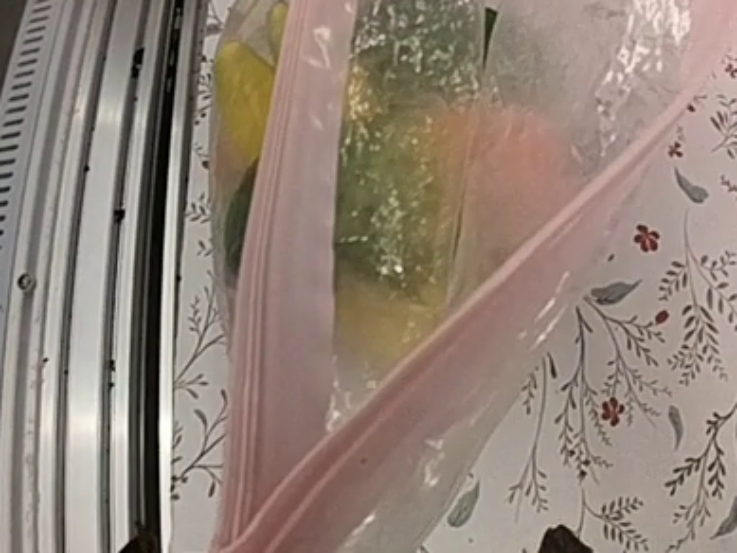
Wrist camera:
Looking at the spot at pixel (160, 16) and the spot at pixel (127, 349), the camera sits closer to the spot at pixel (127, 349).
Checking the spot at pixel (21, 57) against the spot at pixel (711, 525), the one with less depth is the spot at pixel (711, 525).
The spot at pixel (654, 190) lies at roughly 370 millimetres from the camera.
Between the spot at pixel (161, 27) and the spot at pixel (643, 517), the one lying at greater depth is the spot at pixel (161, 27).
